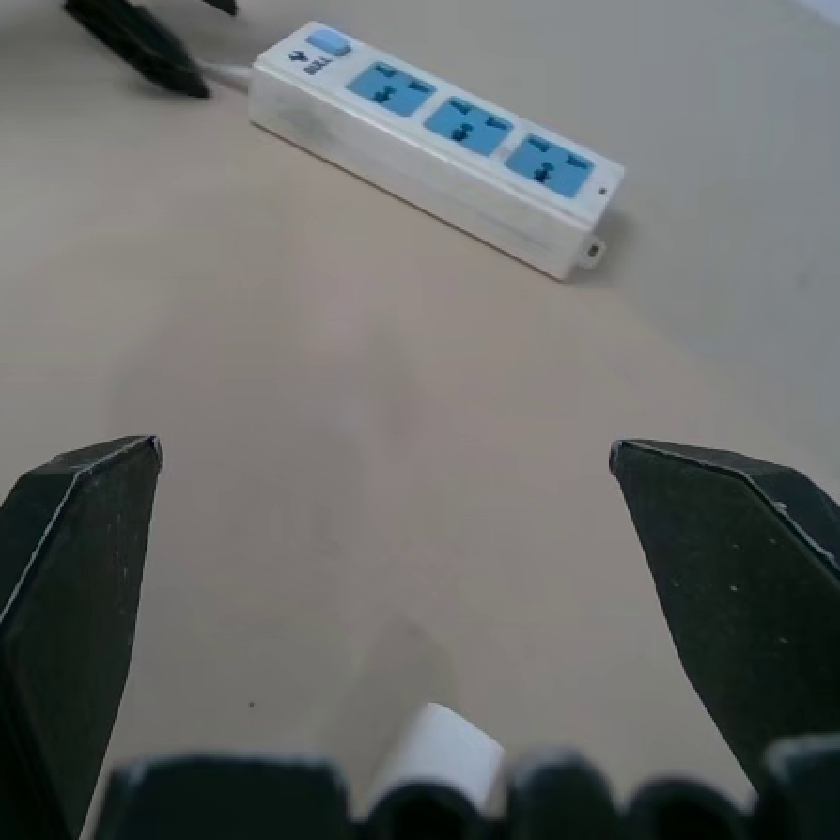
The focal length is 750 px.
(1) Suppose the power strip stays put and the blue switch is blown away from it. Would the blue switch drift to the right in the photo?
[A] yes [B] no
Solution: [B]
(2) Reading the picture as a north-up map, is the power strip further north than the blue switch?
[A] yes [B] no
Solution: [B]
(3) Which way in the image would the power strip need to slide to cover the blue switch, right or left?
[A] right [B] left
Solution: [B]
